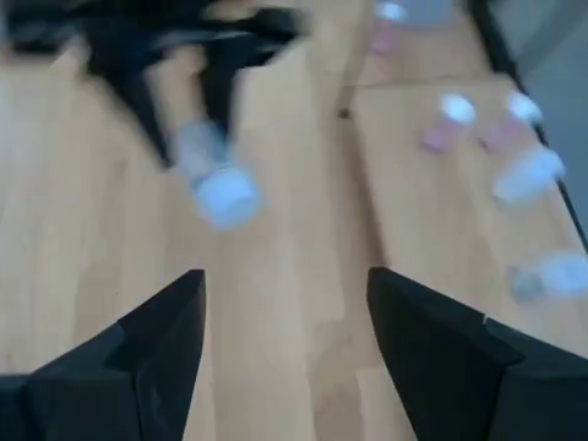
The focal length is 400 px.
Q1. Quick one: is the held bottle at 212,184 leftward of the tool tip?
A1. Yes

